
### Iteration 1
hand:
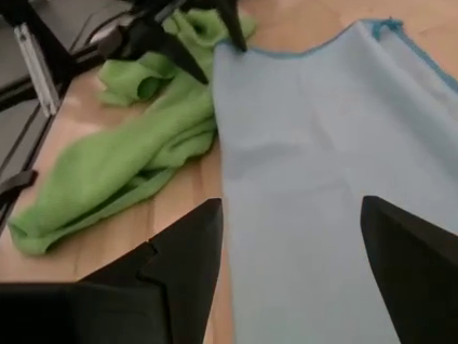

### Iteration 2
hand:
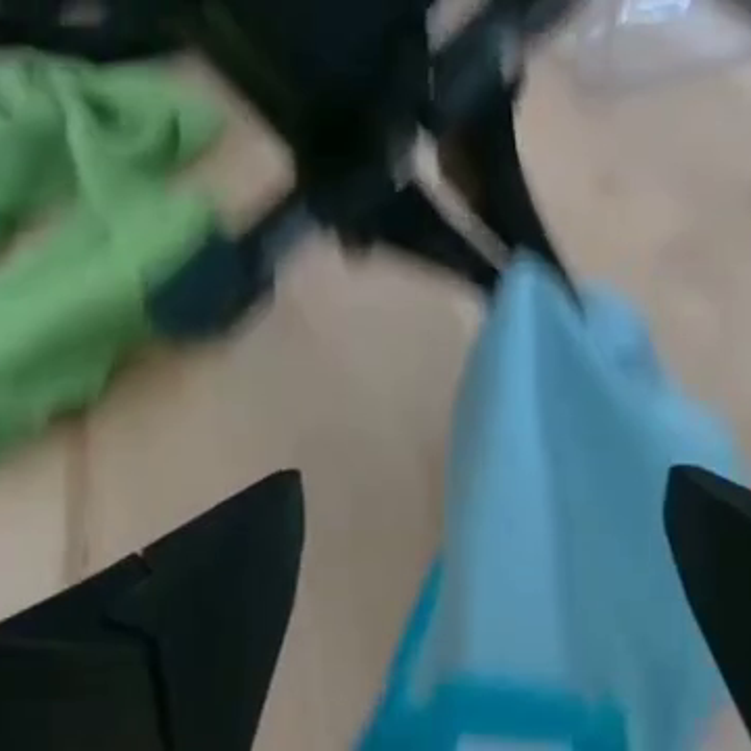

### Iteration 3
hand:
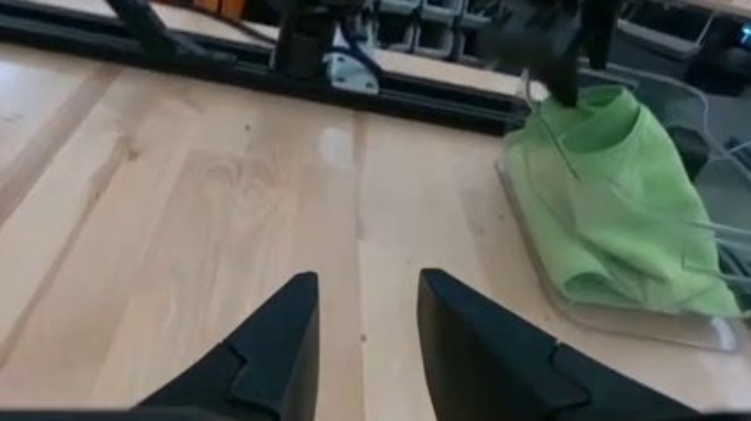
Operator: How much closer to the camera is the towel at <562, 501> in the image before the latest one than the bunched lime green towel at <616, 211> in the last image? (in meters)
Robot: 0.202 meters.
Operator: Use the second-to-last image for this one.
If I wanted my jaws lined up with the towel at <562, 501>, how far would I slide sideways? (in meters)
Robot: 0.029 meters to the right.
